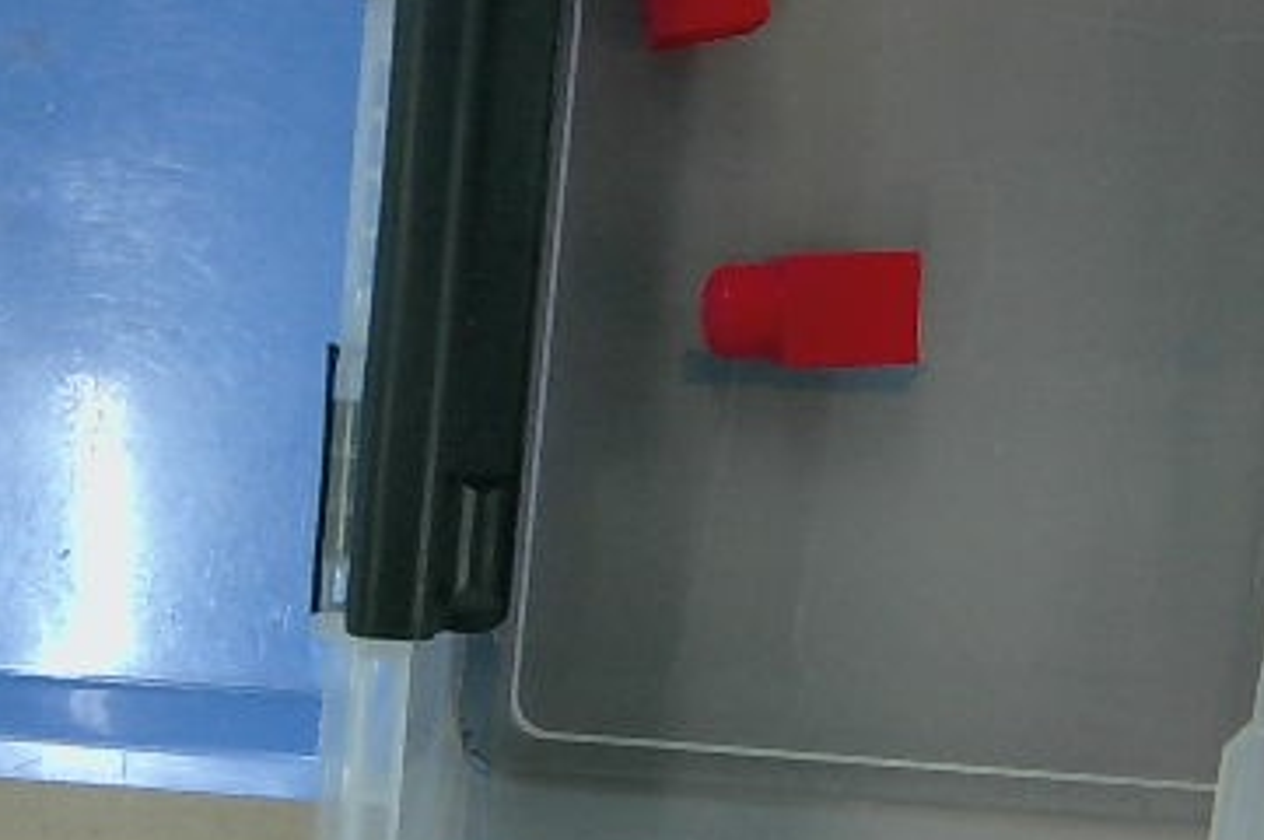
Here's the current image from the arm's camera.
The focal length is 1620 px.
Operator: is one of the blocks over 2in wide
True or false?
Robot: False.
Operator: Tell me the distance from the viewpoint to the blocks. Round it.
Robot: About 17in.
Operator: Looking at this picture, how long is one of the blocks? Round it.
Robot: About 2in.
